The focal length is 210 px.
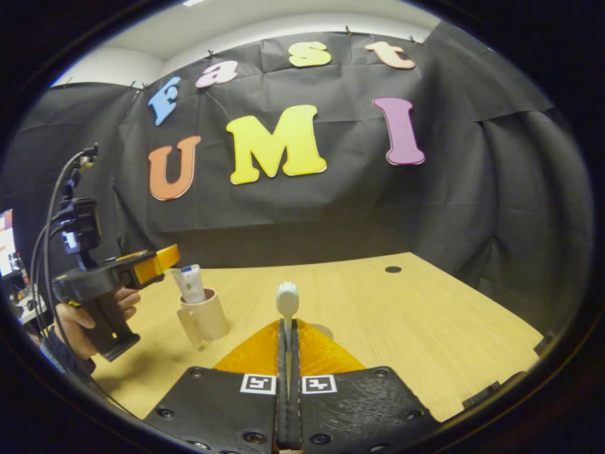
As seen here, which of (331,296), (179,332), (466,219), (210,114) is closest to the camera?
(179,332)

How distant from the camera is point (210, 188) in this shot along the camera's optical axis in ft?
2.40

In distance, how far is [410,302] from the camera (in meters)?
0.38

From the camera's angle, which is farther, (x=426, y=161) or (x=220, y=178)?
(x=220, y=178)

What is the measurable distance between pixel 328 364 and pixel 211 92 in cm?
114.4

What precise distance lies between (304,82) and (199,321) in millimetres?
991

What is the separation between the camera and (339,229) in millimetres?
713

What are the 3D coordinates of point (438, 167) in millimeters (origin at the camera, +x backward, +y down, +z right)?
(-609, -259, 518)

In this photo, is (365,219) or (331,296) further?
(365,219)

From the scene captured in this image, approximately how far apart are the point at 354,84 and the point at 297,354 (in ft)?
3.11

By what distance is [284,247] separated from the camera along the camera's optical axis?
0.74 m

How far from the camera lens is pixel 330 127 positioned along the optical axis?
655 millimetres

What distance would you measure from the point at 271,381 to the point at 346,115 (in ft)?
2.69

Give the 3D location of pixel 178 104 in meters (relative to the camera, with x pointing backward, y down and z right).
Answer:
(-0.731, -0.753, -0.651)

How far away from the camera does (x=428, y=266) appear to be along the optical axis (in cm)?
55.8

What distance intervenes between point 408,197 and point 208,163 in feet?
2.59

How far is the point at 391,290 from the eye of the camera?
45.7 cm

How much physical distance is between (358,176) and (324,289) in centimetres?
43.2

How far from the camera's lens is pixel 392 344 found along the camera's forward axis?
0.860 ft

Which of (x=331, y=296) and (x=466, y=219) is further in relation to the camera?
(x=466, y=219)

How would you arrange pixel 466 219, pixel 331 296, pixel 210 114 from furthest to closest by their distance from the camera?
1. pixel 210 114
2. pixel 466 219
3. pixel 331 296

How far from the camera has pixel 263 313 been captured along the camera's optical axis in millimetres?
409

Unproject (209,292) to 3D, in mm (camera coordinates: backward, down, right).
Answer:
(-341, 144, -179)
